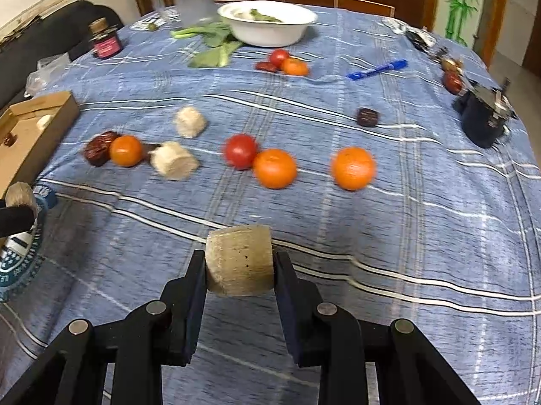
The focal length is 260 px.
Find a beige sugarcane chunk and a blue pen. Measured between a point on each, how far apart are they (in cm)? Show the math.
Beige sugarcane chunk: at (238, 252), depth ≈ 10.6 cm
Blue pen: at (399, 64), depth ≈ 30.2 cm
Offset across the image ≈ 32.0 cm
Depth offset = 30.2 - 10.6 = 19.6 cm
Total distance = √(offset across the image² + depth offset²) = √(32.0² + 19.6²) = 37.5 cm
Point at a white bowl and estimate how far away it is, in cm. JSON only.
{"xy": [252, 32], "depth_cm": 32.9}
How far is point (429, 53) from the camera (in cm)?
32.6
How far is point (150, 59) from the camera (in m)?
0.396
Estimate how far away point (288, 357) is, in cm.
13.5
